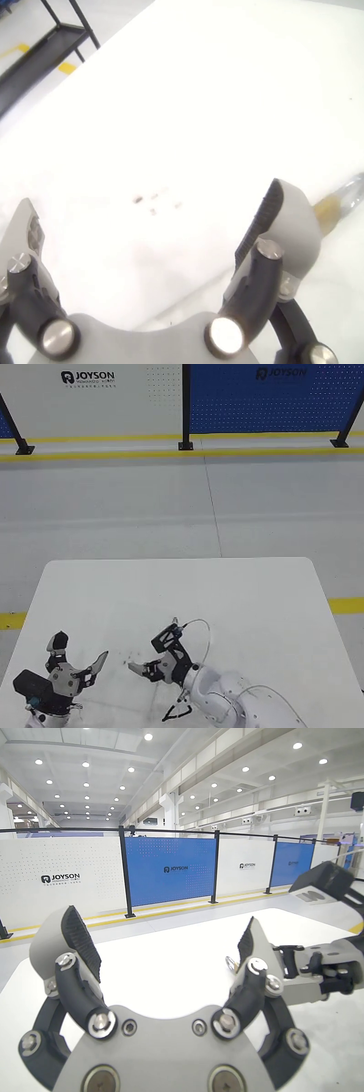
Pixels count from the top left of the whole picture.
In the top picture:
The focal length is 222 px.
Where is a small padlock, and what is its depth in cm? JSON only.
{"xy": [342, 203], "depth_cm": 17.7}
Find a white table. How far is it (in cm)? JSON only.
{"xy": [209, 91], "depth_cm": 28.5}
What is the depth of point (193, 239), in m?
0.208
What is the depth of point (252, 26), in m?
0.315
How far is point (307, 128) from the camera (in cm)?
21.6
